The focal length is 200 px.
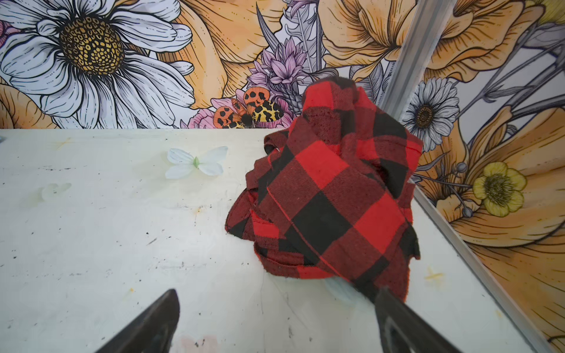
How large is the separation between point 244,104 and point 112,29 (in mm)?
236

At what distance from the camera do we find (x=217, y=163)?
331mm

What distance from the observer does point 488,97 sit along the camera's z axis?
0.875 feet

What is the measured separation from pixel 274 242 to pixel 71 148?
400 millimetres

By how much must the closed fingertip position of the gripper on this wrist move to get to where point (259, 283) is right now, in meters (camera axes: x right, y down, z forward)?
(-0.017, 0.040, 0.103)

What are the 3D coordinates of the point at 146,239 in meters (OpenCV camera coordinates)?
(-0.149, 0.057, 0.226)

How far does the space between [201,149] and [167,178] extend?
0.08 m

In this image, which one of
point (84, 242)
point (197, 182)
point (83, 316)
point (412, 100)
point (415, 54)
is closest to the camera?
point (83, 316)

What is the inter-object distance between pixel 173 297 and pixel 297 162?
0.417 feet

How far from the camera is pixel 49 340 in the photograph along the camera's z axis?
0.519ft

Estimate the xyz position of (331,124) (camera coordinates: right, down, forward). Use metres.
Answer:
(0.053, -0.056, 0.194)

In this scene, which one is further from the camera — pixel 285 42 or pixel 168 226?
pixel 285 42

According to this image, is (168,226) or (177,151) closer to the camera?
(168,226)

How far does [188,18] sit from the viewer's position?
1.058 ft

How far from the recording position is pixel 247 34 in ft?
1.12

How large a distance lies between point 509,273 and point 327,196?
0.28 meters

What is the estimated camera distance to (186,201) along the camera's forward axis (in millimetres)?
269

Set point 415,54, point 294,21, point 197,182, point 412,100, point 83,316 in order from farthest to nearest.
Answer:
point 412,100 > point 415,54 > point 294,21 > point 197,182 > point 83,316

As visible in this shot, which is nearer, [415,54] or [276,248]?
[276,248]

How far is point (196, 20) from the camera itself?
325 millimetres

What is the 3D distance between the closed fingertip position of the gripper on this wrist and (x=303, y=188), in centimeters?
9.5

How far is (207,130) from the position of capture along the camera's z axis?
16.18 inches

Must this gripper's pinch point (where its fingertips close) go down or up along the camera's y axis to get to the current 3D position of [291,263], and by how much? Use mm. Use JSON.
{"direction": "down", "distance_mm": 20}

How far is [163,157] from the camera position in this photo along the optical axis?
337mm

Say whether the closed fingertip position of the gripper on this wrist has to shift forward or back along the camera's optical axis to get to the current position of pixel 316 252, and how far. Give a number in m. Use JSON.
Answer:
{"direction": "forward", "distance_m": 0.077}

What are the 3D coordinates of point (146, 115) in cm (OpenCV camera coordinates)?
(-27.5, -13.9, 41.6)

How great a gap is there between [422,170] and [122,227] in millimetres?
489
